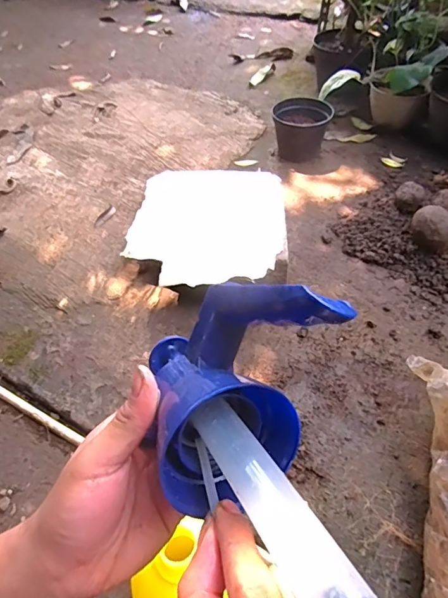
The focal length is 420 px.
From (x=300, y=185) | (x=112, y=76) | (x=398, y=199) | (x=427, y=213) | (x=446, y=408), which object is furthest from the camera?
(x=112, y=76)

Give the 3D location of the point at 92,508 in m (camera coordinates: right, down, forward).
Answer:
(-0.071, 0.114, 0.230)

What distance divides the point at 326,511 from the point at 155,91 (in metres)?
1.656

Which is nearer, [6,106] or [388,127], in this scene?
[388,127]

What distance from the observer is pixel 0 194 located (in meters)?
1.290

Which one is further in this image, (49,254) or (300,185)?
(300,185)

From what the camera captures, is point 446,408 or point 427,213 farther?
point 427,213

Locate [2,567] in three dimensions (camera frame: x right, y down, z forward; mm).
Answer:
(-126, 152, 241)

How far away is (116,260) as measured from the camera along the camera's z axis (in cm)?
106.0

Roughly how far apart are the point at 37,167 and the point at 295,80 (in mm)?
1069

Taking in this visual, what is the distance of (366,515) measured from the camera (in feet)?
2.123

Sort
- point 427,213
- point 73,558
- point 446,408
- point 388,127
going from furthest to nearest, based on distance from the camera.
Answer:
point 388,127, point 427,213, point 446,408, point 73,558

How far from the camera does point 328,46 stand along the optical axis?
1.597m

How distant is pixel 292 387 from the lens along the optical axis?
0.797 meters

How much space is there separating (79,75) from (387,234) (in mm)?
1635

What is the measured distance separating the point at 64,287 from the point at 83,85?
4.040ft

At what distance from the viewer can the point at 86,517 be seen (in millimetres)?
230

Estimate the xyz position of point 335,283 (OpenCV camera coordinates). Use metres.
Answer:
(0.255, -0.036, 0.974)

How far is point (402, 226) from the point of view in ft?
3.338

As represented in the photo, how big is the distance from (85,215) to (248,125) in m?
0.674

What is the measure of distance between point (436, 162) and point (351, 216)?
1.331ft

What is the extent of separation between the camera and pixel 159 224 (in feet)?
3.428

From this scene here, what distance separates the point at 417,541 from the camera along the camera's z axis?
0.619 metres
